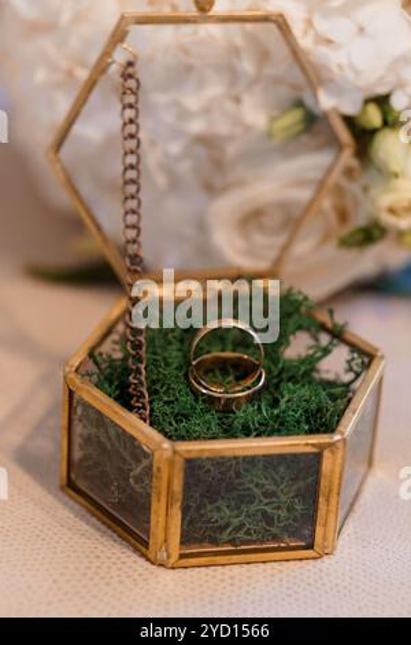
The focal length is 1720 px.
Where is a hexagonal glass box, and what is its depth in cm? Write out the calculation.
Pixel: (210, 472)
Edge pixels: (189, 15), (222, 563)
Size in the image = sqrt((222 - 189)**2 + (563 - 15)**2) = 549 px
Physical size ~ 15.0 cm
Distance = focal length * physical size / size in the image = 1720 * 15.0 / 549 = 47.0 cm
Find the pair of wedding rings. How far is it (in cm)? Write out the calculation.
Pixel: (230, 362)
Edge pixels: (219, 319), (233, 409)
Size in the image = sqrt((233 - 219)**2 + (409 - 319)**2) = 91 px
Physical size ~ 2.6 cm
Distance = focal length * physical size / size in the image = 1720 * 2.6 / 91 = 49.1 cm
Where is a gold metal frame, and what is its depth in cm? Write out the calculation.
Pixel: (208, 449)
Edge pixels: (180, 13), (225, 560)
Size in the image = sqrt((225 - 180)**2 + (560 - 13)**2) = 549 px
Physical size ~ 14.9 cm
Distance = focal length * physical size / size in the image = 1720 * 14.9 / 549 = 46.7 cm
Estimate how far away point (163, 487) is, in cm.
45.9
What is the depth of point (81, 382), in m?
0.480
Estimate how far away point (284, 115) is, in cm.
53.6
